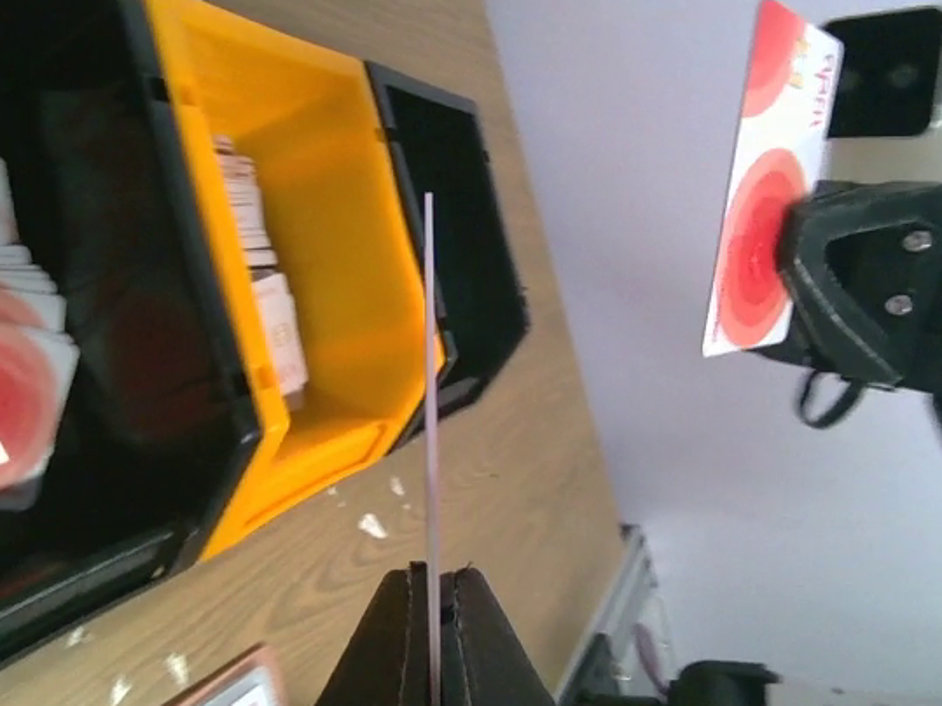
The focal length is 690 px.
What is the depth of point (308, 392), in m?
0.335
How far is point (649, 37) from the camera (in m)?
0.685
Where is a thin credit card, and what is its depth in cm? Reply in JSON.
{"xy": [796, 60], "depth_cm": 17.2}
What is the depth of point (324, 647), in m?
0.324
